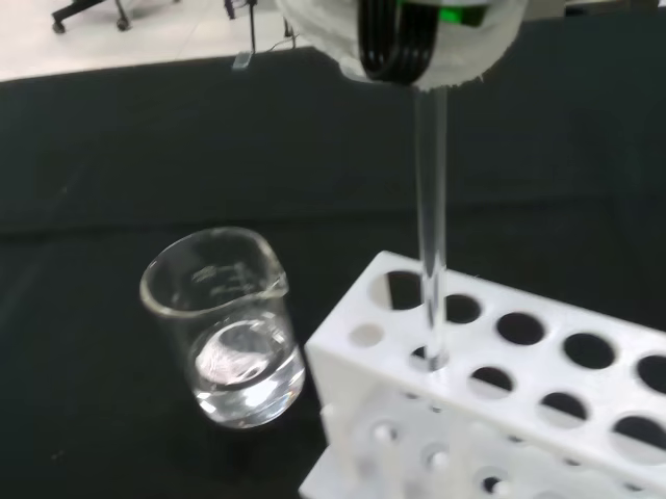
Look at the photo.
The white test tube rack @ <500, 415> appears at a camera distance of 0.249 meters.
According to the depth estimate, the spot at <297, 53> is 0.759 meters from the camera.
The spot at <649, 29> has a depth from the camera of 0.669 meters.
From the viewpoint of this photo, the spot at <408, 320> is 0.291 meters away.
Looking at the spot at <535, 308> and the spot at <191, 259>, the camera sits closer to the spot at <535, 308>.
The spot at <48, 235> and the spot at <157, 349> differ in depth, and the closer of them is the spot at <157, 349>.
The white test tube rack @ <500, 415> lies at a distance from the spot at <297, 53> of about 0.601 meters.
